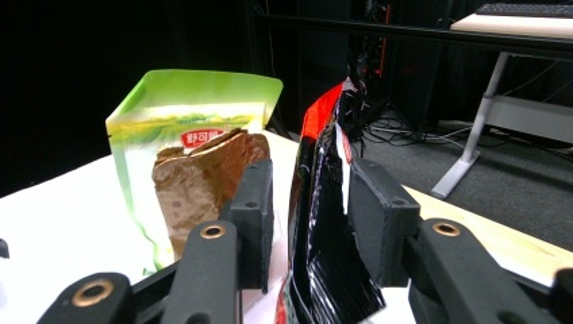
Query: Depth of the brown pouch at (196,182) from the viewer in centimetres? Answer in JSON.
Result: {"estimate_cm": 18}
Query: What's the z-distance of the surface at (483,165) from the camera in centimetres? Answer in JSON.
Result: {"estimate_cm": 154}
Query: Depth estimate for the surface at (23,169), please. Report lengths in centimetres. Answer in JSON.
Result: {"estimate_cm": 102}
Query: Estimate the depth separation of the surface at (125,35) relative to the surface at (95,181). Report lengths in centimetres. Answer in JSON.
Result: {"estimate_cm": 63}
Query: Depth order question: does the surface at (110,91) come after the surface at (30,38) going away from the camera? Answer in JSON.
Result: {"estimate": true}
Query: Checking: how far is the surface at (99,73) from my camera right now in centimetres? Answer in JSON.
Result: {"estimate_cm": 107}
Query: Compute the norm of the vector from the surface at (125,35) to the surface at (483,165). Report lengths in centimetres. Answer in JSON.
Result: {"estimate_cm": 177}
